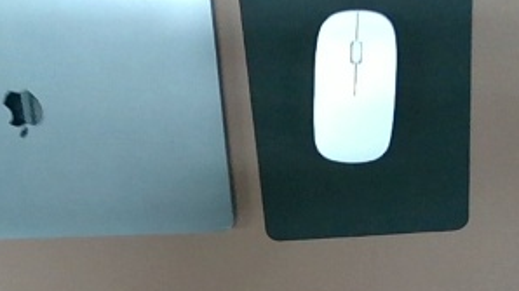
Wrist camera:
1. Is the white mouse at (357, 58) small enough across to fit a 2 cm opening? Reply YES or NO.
NO
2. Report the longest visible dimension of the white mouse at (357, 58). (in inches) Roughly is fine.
4 in
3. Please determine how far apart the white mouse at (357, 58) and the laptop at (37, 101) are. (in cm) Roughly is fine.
24 cm
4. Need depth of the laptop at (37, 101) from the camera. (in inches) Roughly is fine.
20 in
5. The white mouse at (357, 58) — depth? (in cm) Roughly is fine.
47 cm
